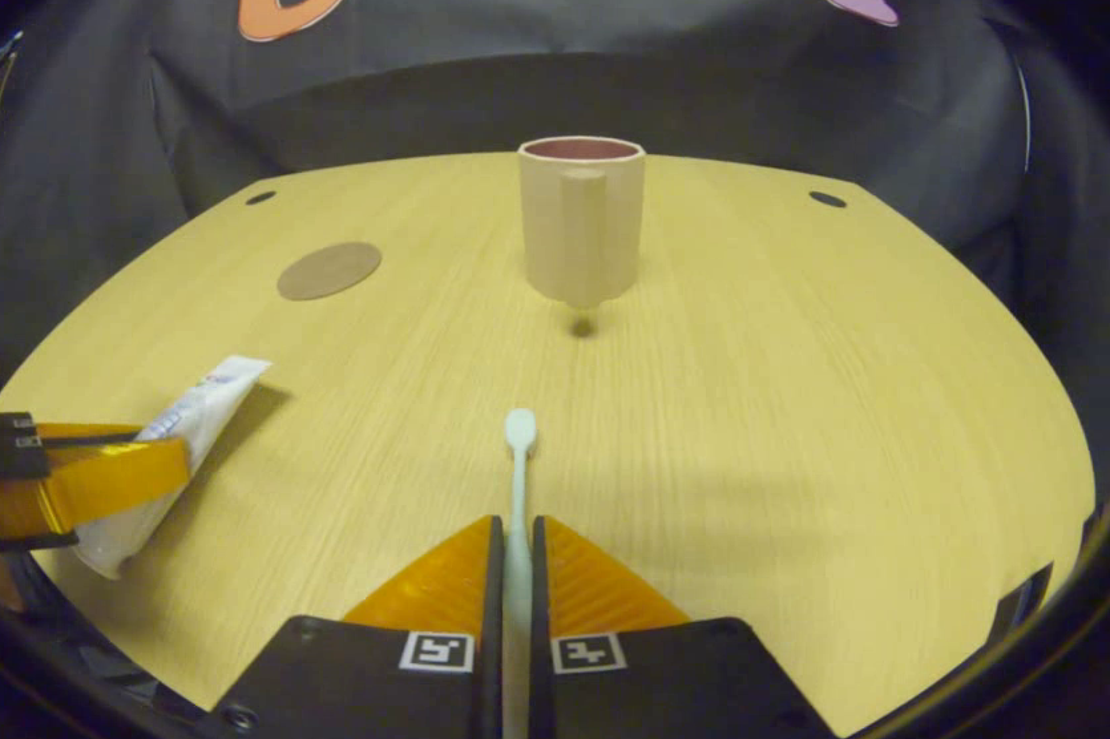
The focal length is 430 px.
closer: the round brown coaster at (330, 271) or the toothbrush at (520, 480): The toothbrush
the cup at (580, 222) grasp width: 7.0 centimeters
camera range to the cup at (580, 222): 20.2 centimeters
est. distance the cup at (580, 222) to the toothbrush at (520, 480): 14.0 centimeters
